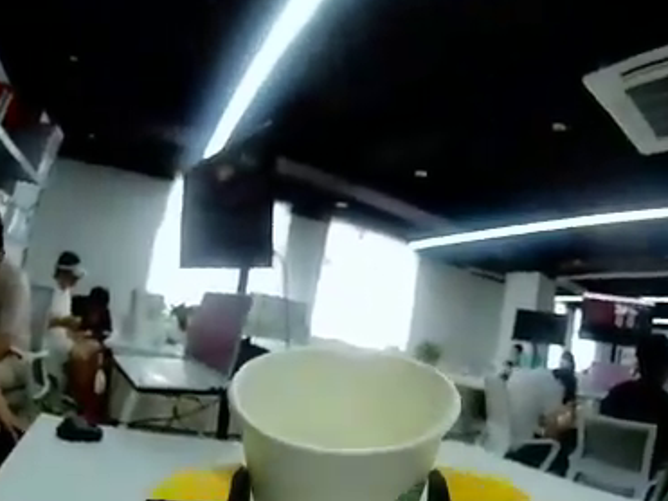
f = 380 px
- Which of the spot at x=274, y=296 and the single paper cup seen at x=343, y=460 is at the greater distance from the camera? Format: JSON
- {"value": "spot at x=274, y=296"}
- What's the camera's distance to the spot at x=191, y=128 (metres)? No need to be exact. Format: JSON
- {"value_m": 3.6}
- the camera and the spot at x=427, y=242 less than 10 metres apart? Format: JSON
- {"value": true}
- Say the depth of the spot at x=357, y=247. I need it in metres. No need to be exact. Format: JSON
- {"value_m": 5.9}
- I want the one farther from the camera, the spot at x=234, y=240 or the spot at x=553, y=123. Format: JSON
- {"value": "spot at x=553, y=123"}
